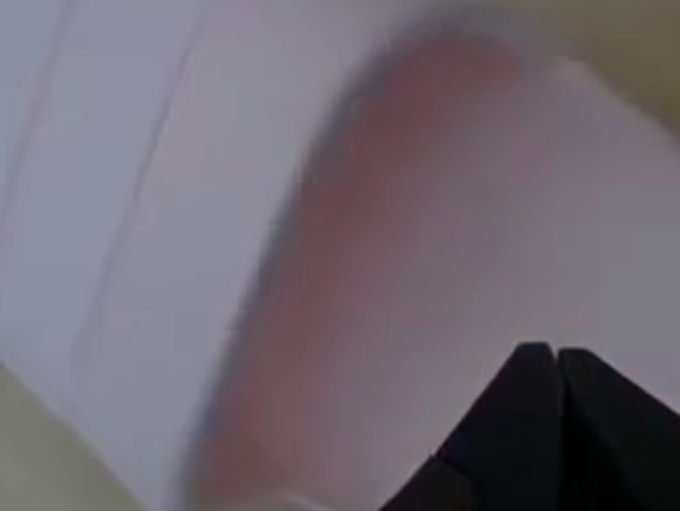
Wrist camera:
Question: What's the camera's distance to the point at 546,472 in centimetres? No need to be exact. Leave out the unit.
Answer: 7

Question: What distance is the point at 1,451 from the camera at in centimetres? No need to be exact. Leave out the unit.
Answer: 21

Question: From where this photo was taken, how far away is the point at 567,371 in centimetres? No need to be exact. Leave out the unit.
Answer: 9

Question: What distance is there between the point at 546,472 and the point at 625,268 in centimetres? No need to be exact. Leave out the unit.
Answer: 10

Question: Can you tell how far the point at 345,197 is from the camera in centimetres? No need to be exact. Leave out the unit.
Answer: 17

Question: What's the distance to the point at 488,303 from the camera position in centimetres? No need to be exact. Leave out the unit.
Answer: 17

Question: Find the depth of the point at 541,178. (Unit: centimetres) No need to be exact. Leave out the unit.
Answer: 16

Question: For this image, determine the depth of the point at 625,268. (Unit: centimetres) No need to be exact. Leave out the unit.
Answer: 16

